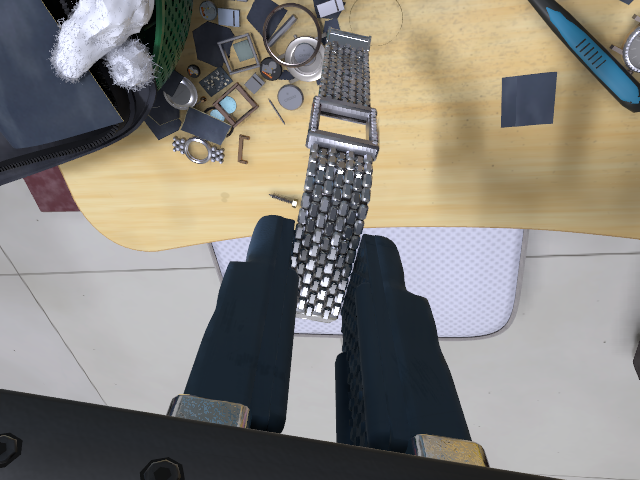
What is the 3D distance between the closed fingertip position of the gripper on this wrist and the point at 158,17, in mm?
216

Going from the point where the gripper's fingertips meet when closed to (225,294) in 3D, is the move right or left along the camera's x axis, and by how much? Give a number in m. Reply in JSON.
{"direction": "left", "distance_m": 0.019}

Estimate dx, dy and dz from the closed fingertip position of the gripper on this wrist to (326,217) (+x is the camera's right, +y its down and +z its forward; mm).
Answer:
(2, -14, -10)

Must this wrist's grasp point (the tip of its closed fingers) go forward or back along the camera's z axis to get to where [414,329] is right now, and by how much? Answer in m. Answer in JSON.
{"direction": "back", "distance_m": 0.045}

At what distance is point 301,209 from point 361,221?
0.057 feet

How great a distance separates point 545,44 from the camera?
33.2 cm

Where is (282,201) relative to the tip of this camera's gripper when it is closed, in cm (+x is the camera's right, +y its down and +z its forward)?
(-3.2, -4.1, 28.7)

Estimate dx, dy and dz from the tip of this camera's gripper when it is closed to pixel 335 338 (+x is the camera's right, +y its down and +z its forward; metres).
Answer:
(0.029, 0.174, 0.787)

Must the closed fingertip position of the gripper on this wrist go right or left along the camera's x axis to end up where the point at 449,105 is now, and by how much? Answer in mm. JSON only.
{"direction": "right", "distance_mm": 93}

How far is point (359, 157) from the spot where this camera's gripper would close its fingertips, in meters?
0.035

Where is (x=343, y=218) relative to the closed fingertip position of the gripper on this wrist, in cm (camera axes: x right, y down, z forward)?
(0.7, -1.4, -1.0)

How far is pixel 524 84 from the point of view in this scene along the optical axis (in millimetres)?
349

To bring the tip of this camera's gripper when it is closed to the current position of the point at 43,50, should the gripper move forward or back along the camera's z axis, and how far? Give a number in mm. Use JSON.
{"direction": "forward", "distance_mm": 125}

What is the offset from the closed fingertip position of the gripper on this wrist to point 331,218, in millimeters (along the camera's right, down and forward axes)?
(3, -14, -10)

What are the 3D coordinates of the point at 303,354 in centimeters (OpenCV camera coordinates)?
(-3.2, 22.0, 98.2)

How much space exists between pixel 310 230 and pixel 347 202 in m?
0.013

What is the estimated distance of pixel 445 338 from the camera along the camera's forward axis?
833mm

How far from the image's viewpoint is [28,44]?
276mm

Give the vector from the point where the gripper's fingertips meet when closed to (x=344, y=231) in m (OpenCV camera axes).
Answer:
(0.007, -0.010, -0.008)
